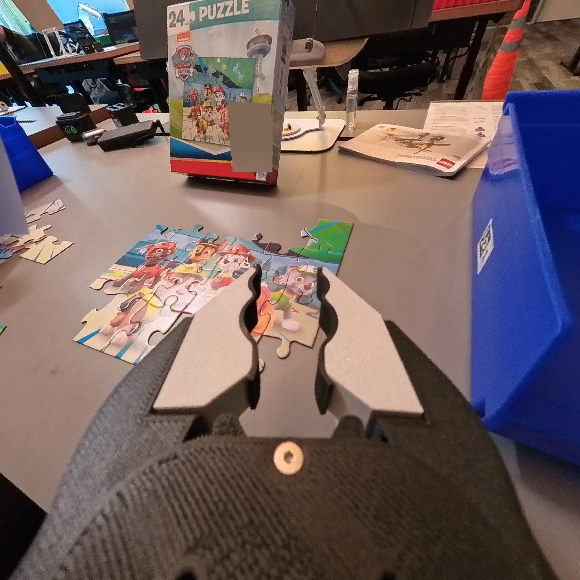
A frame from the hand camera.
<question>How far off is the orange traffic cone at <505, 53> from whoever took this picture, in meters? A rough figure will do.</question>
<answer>It's about 1.77 meters away.</answer>
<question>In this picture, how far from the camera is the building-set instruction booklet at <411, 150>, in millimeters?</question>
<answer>Roughly 386 millimeters from the viewpoint.</answer>
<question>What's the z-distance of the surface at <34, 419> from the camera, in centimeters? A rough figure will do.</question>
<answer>I'd estimate 19 centimeters.</answer>
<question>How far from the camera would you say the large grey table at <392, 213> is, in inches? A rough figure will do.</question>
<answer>Maybe 12 inches.</answer>
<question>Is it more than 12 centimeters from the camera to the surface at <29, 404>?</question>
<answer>yes</answer>
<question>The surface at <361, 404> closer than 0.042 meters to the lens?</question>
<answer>no</answer>
